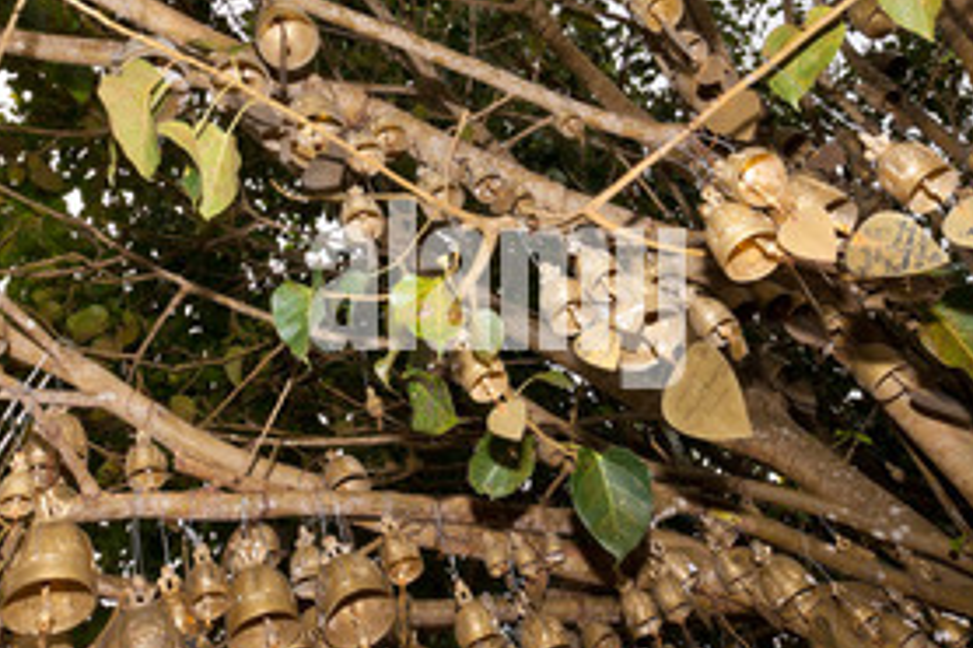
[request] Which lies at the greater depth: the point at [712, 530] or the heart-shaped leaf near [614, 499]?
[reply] The point at [712, 530].
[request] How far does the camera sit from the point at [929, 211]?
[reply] 57.3 centimetres.
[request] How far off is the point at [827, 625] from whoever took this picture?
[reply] 90.5 centimetres.
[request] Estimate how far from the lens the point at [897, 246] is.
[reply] 55.8 centimetres.
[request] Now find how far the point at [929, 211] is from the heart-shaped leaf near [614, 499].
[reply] 27.6 centimetres.
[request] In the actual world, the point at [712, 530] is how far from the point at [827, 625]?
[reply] 12.3 centimetres.
